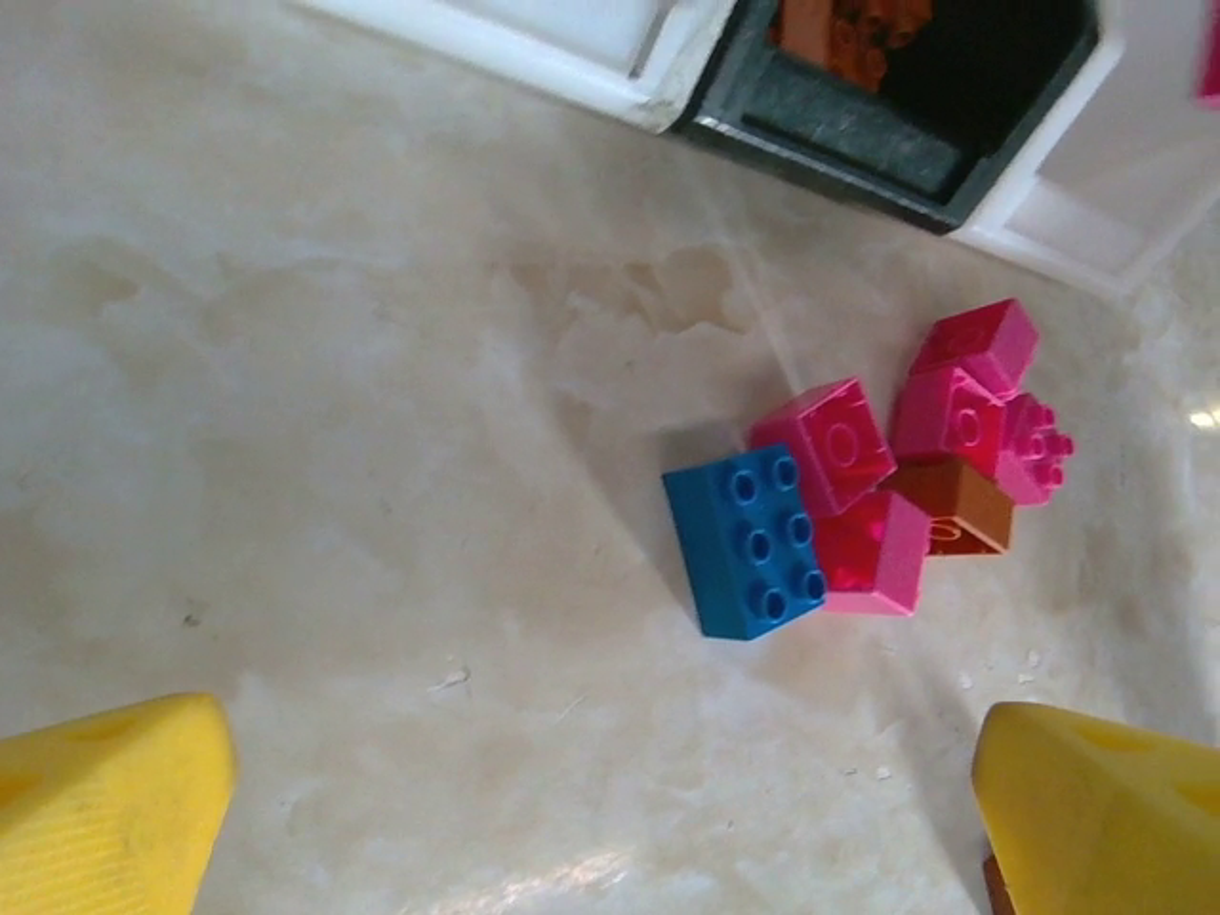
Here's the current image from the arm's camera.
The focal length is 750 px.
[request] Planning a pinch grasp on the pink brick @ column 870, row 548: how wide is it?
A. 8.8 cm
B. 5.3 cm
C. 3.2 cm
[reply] C
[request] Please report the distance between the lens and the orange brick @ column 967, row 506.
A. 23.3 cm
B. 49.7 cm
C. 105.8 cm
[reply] A
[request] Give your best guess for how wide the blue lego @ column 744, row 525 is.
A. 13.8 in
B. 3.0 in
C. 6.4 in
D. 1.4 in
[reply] D
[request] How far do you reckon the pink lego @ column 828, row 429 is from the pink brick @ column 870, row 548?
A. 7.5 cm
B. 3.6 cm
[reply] B
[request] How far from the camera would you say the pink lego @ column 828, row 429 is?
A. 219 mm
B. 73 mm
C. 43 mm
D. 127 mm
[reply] A
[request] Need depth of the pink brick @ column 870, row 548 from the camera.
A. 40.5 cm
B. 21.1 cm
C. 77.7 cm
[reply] B
